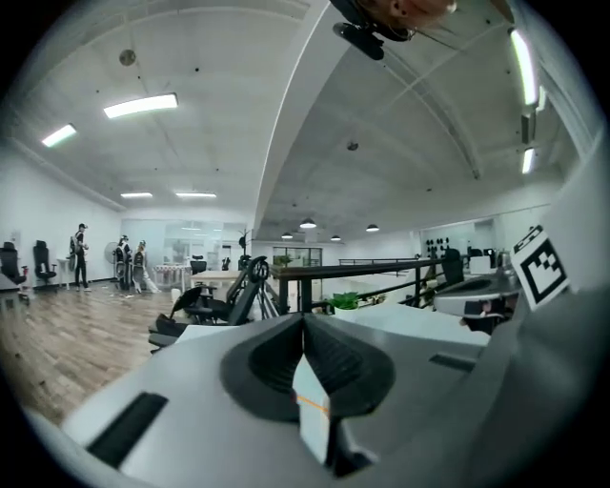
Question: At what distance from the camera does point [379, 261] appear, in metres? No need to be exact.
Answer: 5.51

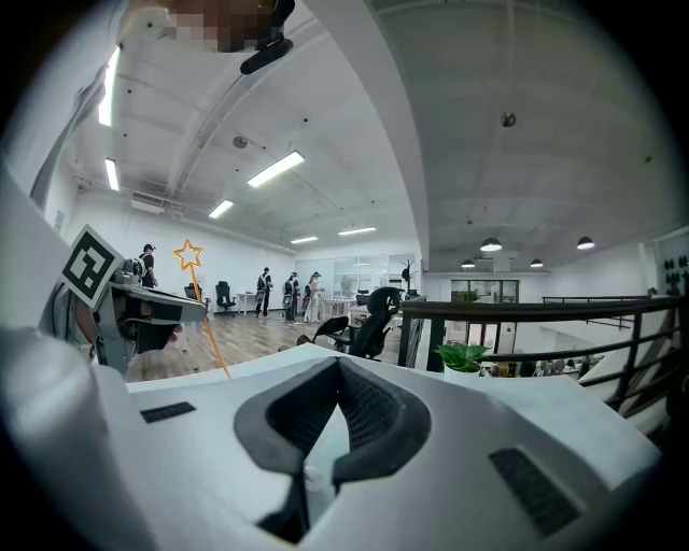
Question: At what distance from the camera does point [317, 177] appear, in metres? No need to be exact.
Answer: 3.13

